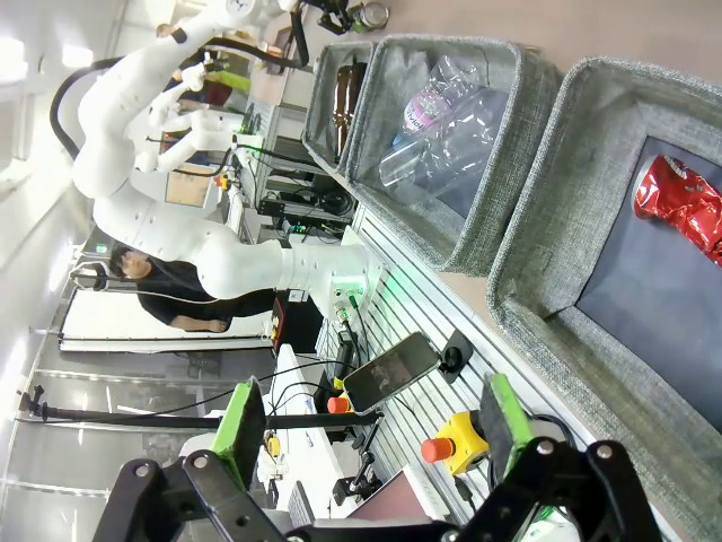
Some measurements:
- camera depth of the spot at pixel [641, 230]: 269 mm.
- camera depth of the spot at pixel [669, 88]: 189 mm.
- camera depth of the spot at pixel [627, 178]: 277 mm.
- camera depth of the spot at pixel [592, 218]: 306 mm.
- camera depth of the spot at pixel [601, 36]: 298 mm.
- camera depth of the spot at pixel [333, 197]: 2640 mm.
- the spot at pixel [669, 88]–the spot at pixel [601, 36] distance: 160 mm.
